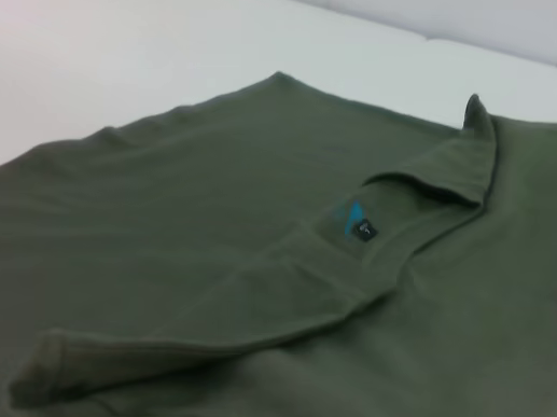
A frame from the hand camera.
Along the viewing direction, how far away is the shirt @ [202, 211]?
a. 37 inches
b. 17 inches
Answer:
b
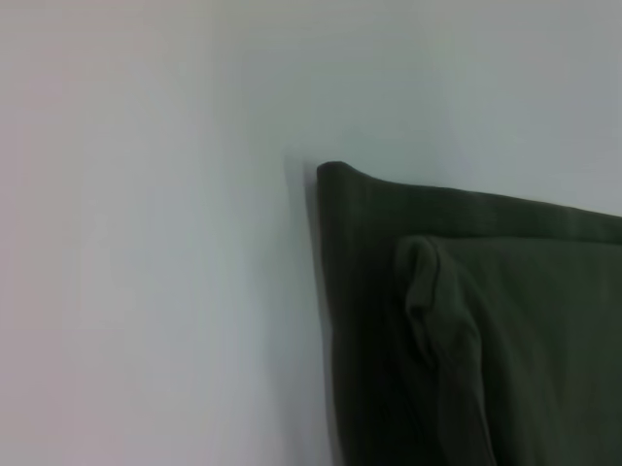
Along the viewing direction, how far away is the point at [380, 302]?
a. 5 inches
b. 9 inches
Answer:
b
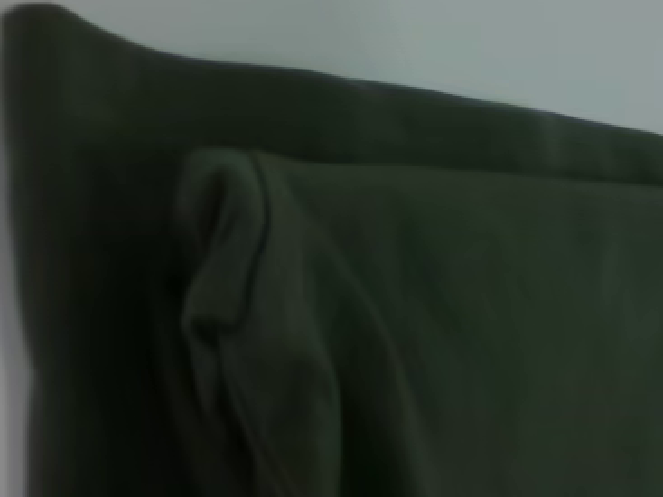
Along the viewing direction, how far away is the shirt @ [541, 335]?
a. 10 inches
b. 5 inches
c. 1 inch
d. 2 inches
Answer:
a
